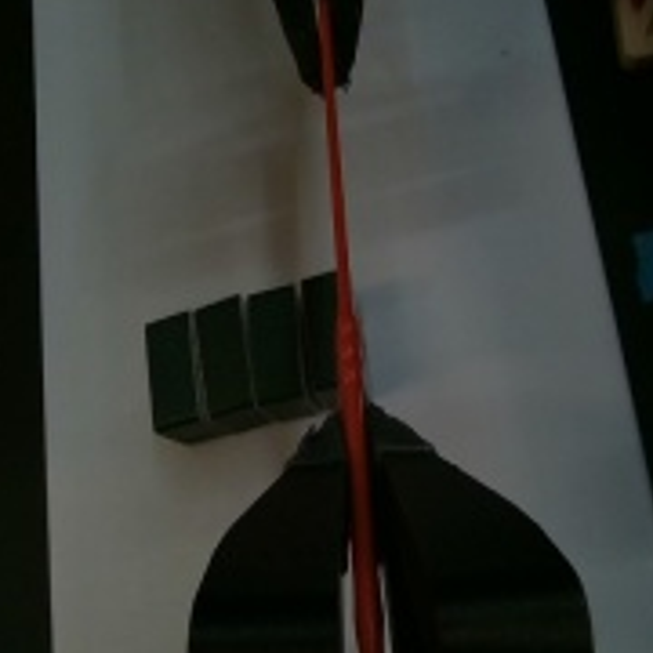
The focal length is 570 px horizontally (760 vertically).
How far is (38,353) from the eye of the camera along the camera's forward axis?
1.012 feet

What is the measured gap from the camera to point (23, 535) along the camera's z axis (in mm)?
285

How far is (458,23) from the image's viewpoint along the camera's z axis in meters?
0.307

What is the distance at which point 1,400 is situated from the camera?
0.306m

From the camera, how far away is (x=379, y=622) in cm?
10.1

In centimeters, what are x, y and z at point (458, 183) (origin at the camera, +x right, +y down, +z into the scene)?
(6.6, -5.3, 28.6)

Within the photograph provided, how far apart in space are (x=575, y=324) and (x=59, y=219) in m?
0.278

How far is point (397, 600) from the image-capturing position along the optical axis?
0.112 m

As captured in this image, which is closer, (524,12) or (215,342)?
(215,342)

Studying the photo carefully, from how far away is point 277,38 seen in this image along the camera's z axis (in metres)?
0.326

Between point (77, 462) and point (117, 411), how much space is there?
28 mm

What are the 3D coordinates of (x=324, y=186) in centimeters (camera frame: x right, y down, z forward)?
(-0.1, -5.4, 29.9)

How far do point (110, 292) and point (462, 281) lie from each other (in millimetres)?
186

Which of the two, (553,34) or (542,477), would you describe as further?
(553,34)

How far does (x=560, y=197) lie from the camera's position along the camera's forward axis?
0.902ft

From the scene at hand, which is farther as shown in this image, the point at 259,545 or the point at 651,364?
the point at 651,364

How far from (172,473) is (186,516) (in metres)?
0.018

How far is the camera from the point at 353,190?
29.6cm

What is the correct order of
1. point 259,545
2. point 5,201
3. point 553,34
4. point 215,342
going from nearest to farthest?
point 259,545 → point 215,342 → point 553,34 → point 5,201

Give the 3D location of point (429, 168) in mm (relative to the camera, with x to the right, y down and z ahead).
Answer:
(52, -59, 291)

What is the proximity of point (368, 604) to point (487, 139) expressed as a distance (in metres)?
0.227

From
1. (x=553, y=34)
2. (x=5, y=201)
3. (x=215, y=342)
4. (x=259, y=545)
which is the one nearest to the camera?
(x=259, y=545)

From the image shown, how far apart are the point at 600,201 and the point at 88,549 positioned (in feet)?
0.917
